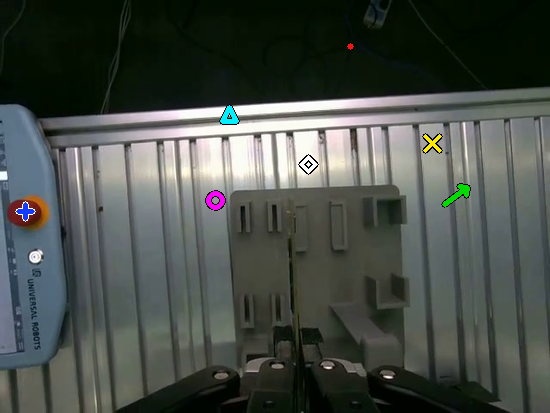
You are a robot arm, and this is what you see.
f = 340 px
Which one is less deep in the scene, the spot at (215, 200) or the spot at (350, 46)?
spot at (215, 200)
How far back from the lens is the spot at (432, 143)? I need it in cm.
42.7
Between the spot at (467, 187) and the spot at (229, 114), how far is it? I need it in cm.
31.3
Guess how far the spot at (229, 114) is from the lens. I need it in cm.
41.8
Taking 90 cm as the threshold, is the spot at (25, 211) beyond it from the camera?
No.
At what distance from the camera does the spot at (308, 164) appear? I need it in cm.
42.2
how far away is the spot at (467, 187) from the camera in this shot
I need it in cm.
42.8
